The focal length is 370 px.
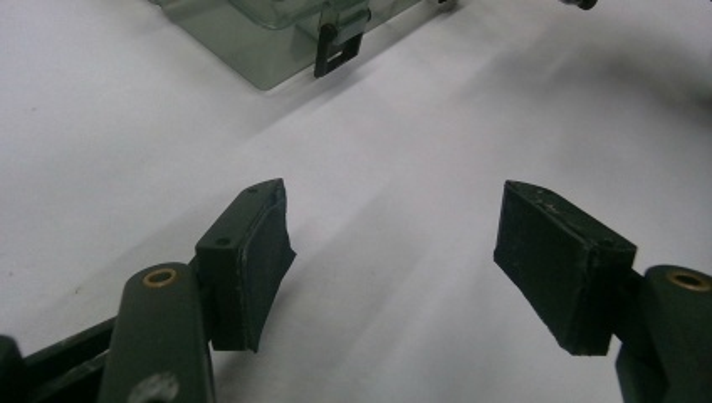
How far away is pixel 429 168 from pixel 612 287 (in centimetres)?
10.0

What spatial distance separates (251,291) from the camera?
0.073 meters

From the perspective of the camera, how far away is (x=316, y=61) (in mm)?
151

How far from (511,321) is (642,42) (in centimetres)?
28.5

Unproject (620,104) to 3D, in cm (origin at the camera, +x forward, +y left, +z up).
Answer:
(23.1, -16.9, 6.2)

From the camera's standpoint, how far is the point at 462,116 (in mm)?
182

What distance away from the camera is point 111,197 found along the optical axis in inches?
4.52

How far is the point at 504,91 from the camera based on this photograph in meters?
0.203

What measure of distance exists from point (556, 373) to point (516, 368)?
0.054 ft

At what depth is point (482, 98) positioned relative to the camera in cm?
19.4

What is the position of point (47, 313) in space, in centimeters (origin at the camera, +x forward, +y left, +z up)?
(9.5, 8.1, -2.9)

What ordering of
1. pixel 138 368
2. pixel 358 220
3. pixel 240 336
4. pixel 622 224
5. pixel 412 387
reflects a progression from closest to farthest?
pixel 138 368
pixel 240 336
pixel 412 387
pixel 358 220
pixel 622 224

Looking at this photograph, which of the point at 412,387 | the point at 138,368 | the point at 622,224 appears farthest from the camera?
the point at 622,224

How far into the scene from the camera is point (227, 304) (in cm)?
7.0

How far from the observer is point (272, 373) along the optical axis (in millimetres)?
103

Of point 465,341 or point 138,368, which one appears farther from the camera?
point 465,341

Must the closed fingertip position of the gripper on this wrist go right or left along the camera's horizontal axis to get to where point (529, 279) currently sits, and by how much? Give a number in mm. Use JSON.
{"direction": "right", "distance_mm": 28}

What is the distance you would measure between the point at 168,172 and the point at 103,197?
0.021 metres

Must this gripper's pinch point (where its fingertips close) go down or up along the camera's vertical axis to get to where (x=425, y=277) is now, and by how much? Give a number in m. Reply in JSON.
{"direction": "down", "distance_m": 0.026}

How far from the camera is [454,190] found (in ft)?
0.513

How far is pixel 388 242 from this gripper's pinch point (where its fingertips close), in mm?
27

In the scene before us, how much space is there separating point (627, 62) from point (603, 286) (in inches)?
10.88

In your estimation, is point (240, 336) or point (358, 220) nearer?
point (240, 336)

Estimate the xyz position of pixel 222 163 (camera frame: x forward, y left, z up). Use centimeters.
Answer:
(13.2, 4.8, 1.4)

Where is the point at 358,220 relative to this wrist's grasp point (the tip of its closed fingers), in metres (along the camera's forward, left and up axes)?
(0.024, 0.009, -0.005)

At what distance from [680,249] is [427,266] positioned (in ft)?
0.466
